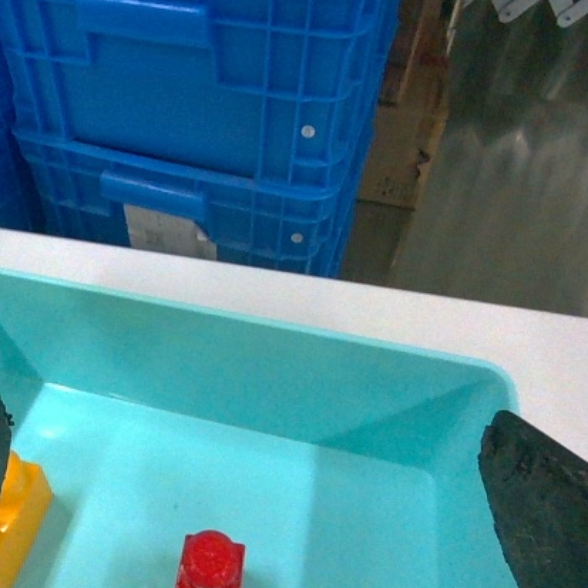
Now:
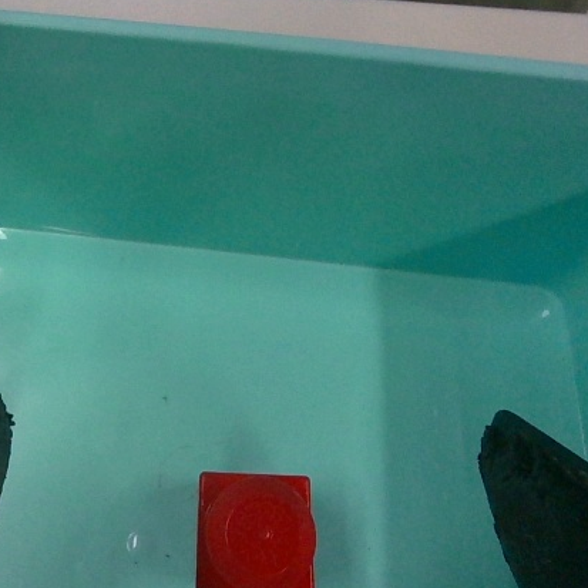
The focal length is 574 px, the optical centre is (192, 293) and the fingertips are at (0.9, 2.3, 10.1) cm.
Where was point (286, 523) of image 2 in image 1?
[224, 551]
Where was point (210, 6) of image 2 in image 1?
[234, 284]
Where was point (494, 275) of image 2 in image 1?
[389, 457]
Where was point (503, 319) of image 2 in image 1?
[393, 485]
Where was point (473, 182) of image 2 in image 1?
[362, 395]
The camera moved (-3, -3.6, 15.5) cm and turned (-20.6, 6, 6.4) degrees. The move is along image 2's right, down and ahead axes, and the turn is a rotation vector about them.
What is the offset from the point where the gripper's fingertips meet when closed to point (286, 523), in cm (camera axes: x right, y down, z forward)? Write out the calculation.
Match in image 1: (224, 551)
Lens distortion: small
Without the rotation = (224, 551) rotated by (20.6, -6, -6.4) degrees = (178, 328)
Shift in y = 328 - 523 = -195 px
Pixels from centre = 328 - 293 = 35 px
Depth = (focal length · move down - pixels from centre · move ahead) / shift = (574 · (-3.6) - 35 · 15.5) / (-195) = (-2066.4 - 542.5) / (-195) = -2608.9 / (-195) = 13.4 cm
Right of the camera = (x - centre x) · depth / focal length = (286 - 192) · 13.4 / 574 = 2.2 cm
Down from the camera = (y - centre y) · depth / focal length = (523 - 293) · 13.4 / 574 = 5.4 cm
Offset = (right, down, depth) - fingertips = (2.2, 5.4, 13.4) - (0.9, 2.3, 10.1) = (1.3, 3.1, 3.3) cm
Between the fingers? no
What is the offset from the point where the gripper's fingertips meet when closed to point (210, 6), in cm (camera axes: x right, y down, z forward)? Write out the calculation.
Match in image 1: (234, 284)
Lens distortion: too large to triangulate
Estimated depth ≈ 29.3 cm
Right of the camera ≈ 0.9 cm
Down from the camera ≈ -14.8 cm
Offset = (right, down, depth) - fingertips = (0.9, -14.8, 29.3) - (0.9, 2.3, 10.1) = (0.0, -17.1, 19.2) cm
Between the fingers? no
